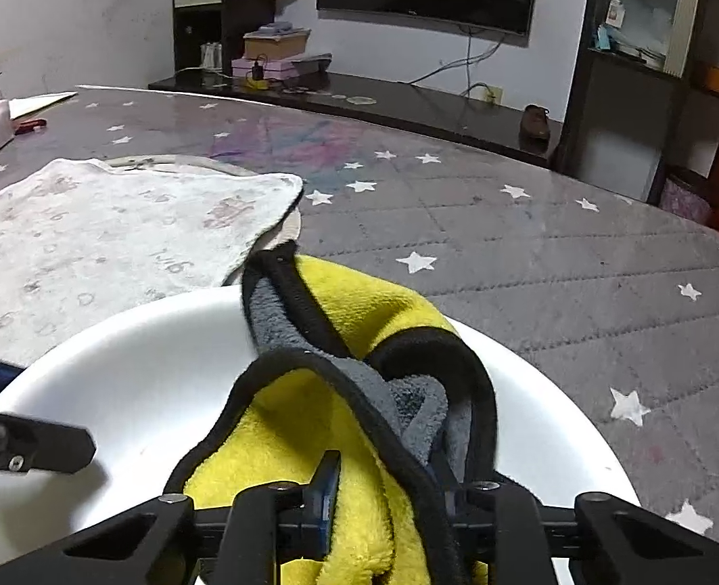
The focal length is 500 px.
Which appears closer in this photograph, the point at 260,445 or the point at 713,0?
the point at 260,445

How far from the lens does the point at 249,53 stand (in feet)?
7.411

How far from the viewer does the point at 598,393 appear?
8.58 inches

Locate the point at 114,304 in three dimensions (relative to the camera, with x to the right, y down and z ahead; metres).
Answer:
(-0.137, 0.004, 0.259)

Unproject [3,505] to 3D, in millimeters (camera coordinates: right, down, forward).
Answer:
(-122, 67, 128)

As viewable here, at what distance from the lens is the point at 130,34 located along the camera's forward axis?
2.173 metres

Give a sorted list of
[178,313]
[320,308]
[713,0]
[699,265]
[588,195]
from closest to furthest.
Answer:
[320,308]
[178,313]
[699,265]
[588,195]
[713,0]

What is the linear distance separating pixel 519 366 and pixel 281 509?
0.113m

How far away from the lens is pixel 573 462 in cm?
14.5

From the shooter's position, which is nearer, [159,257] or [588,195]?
[159,257]

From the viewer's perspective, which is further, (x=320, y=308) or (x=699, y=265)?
(x=699, y=265)

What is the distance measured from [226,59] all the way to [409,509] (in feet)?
8.682

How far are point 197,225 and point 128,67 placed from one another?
2477 millimetres

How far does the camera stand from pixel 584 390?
22.0 centimetres

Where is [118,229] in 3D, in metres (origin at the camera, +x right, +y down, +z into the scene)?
(-0.171, -0.048, 0.330)

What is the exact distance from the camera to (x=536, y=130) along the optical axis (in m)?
1.714

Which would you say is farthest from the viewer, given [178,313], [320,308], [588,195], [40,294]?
[588,195]

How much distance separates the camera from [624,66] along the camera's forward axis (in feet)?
4.763

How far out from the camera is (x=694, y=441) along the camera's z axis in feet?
0.632

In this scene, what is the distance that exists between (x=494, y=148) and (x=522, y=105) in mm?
580

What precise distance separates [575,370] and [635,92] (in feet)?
6.069

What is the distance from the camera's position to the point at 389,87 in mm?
2229

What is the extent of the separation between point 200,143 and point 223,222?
178mm
